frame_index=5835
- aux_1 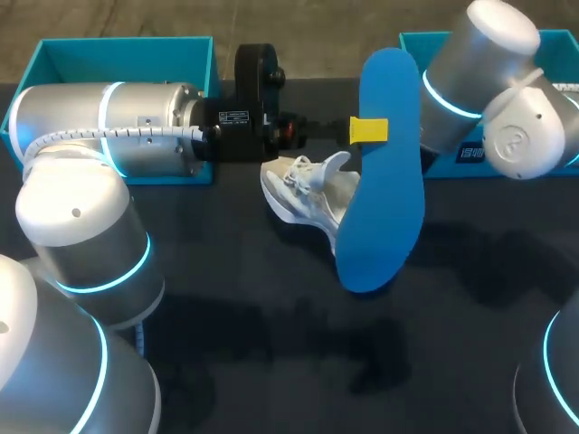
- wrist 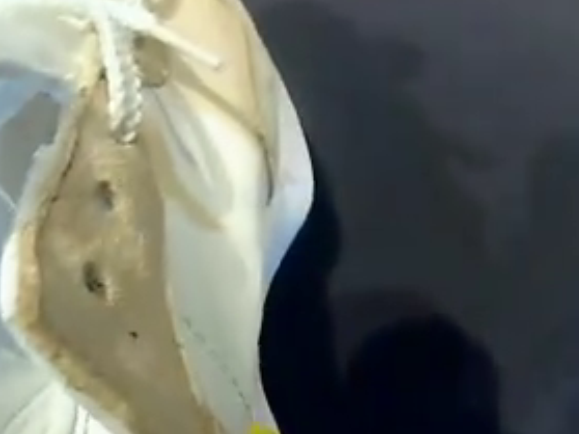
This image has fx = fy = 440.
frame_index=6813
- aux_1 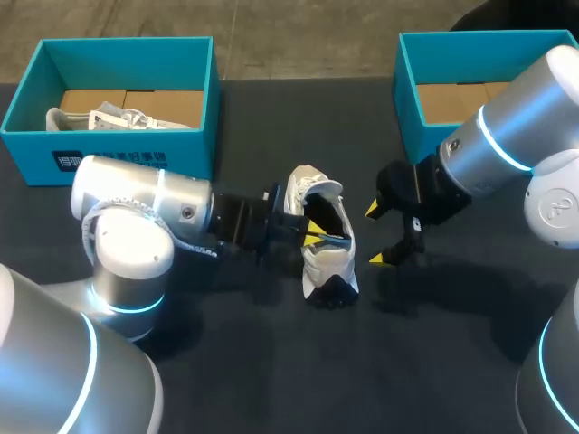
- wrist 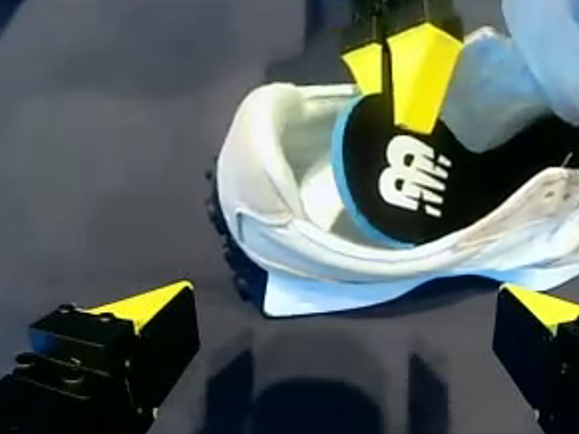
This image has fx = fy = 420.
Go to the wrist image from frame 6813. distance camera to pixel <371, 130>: 5.6 inches
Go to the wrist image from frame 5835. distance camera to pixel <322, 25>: 9.8 inches
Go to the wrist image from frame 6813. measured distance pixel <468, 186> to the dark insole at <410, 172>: 1.3 inches
